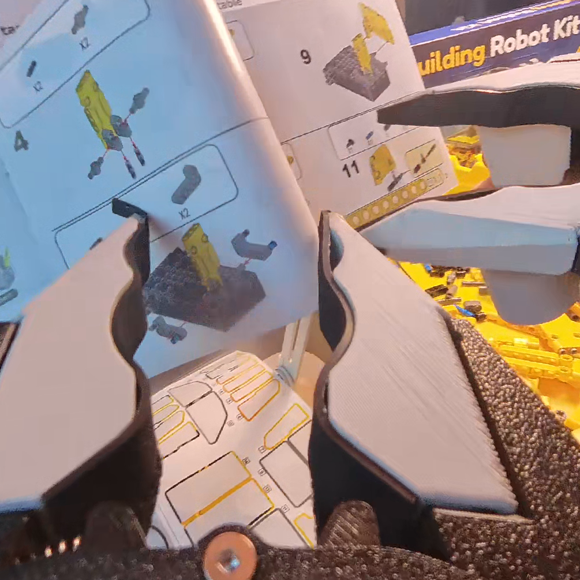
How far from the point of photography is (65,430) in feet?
0.226

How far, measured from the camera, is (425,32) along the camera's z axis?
48.5cm

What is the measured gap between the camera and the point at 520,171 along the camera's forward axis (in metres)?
0.209

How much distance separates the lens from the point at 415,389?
82mm

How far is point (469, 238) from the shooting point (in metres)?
0.145

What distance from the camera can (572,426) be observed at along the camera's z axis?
1.078 ft

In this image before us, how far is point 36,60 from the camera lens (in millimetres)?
140
